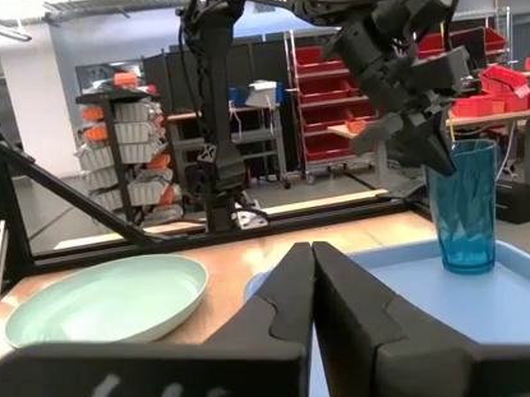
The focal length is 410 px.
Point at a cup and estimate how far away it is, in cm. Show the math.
Pixel: (464, 192)
Edge pixels: (462, 141), (462, 273)
Span in pixels = 273 - 141 = 132 px
True span: about 16.9 cm
Distance = focal length * true span / span in pixels = 410 * 16.9 / 132 = 52.5 cm
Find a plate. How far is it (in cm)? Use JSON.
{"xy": [120, 301], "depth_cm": 56.5}
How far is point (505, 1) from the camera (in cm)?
458.0
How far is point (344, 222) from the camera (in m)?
0.770
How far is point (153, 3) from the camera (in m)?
4.461
